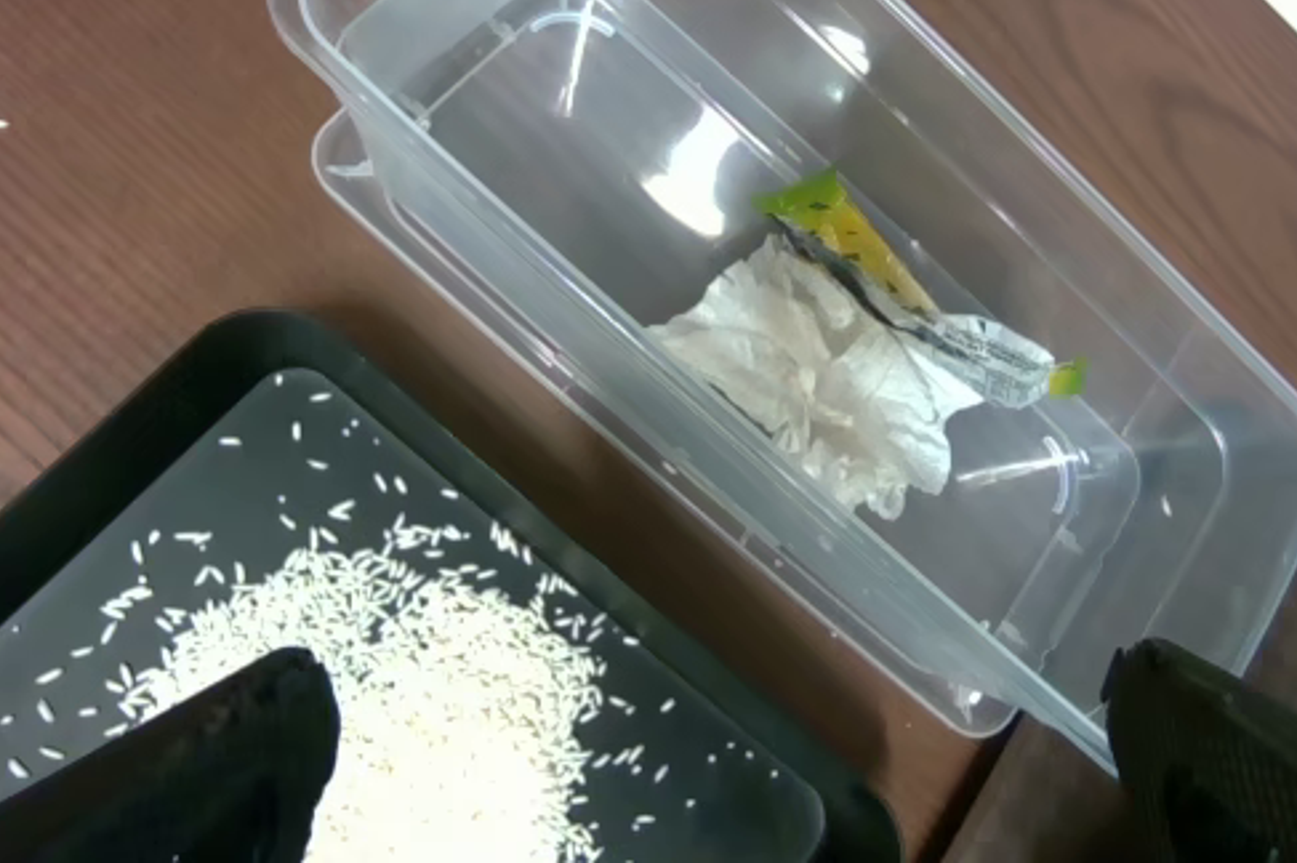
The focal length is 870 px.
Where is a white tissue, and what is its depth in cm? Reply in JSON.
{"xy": [834, 382], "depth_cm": 29.7}
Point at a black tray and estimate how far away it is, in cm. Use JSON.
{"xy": [1, 605], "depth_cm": 25.0}
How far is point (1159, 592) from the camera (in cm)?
28.7
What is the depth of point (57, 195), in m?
0.28
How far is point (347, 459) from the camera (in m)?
0.29
